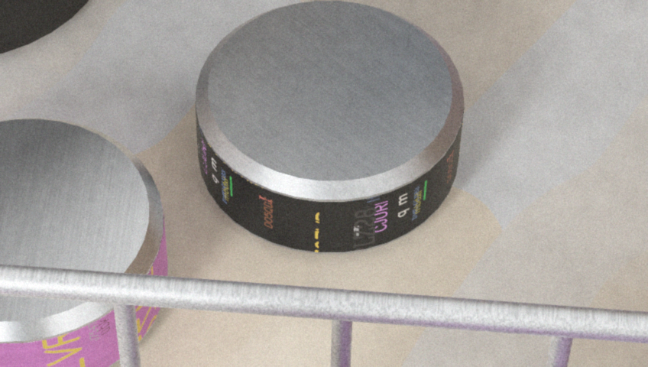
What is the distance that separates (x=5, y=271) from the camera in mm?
398

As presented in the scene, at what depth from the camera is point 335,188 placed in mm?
576

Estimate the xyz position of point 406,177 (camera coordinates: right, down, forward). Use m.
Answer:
(0.025, -0.002, 0.580)

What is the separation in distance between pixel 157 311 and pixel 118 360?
0.020 m

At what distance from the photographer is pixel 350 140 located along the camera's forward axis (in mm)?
586

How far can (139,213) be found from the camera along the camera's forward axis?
0.566 metres

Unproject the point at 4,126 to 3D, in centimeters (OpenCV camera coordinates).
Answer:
(-9.8, -1.8, 58.7)

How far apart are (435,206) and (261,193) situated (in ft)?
0.195

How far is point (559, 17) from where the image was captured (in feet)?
2.198

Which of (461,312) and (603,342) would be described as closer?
(461,312)

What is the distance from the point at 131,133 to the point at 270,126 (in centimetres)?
6.5

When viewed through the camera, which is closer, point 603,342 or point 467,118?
point 603,342

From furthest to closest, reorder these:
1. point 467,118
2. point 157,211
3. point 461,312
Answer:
point 467,118 > point 157,211 > point 461,312

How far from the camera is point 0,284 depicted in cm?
39.8

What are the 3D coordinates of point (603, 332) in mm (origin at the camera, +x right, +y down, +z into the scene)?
(58, 31, 393)

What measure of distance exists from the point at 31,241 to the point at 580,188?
0.592 ft

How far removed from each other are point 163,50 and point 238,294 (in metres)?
0.273

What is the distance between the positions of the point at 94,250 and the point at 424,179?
0.342ft

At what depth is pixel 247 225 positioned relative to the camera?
59.9 cm

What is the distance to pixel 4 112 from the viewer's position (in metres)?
0.638

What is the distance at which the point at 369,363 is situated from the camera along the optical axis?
0.575m

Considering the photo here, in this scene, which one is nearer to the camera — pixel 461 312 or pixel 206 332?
pixel 461 312

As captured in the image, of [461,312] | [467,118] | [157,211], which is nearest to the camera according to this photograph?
[461,312]
